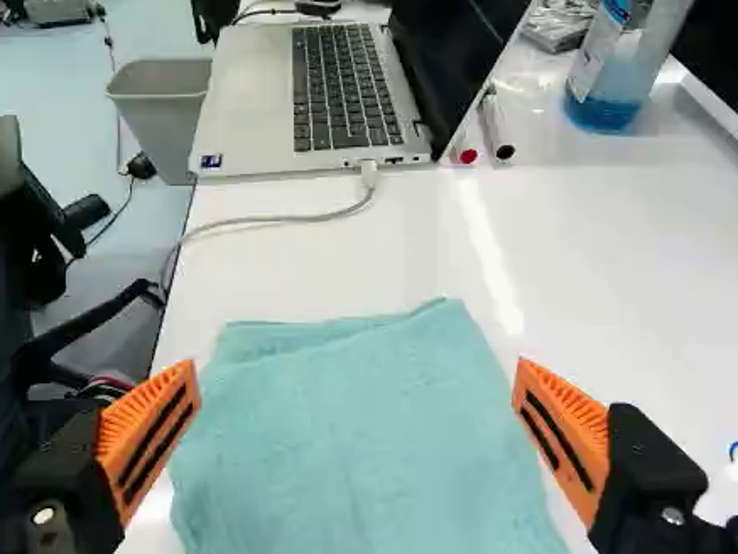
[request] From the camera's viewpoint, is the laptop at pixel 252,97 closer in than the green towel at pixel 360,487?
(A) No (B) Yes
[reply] (A) No
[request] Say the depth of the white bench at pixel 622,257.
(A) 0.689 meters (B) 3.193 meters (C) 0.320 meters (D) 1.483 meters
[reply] (C) 0.320 meters
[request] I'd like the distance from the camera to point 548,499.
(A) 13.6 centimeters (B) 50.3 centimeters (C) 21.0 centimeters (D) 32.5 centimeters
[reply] (C) 21.0 centimeters
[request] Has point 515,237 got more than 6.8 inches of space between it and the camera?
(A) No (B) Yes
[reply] (B) Yes
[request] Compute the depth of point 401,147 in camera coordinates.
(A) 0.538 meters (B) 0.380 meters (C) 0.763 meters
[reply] (B) 0.380 meters
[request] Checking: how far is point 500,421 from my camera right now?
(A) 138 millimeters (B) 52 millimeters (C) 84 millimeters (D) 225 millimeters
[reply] (D) 225 millimeters
